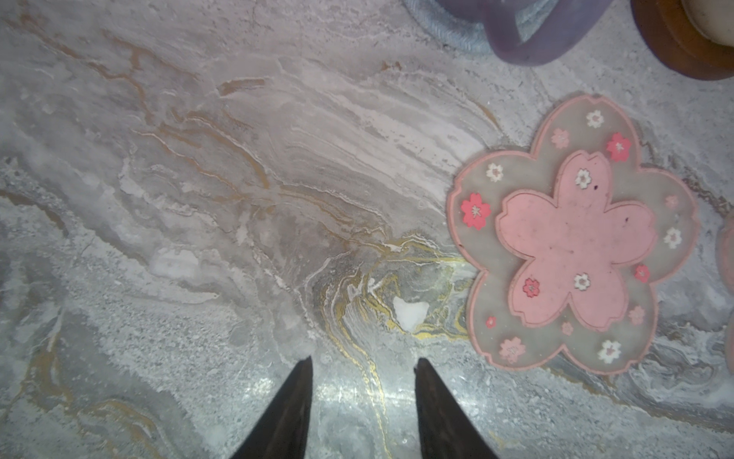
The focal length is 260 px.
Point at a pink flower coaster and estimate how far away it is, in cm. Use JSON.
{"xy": [574, 227], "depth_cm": 15.1}
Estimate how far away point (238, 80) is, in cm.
13.3
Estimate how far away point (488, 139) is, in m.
0.14
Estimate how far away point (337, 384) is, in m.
0.15
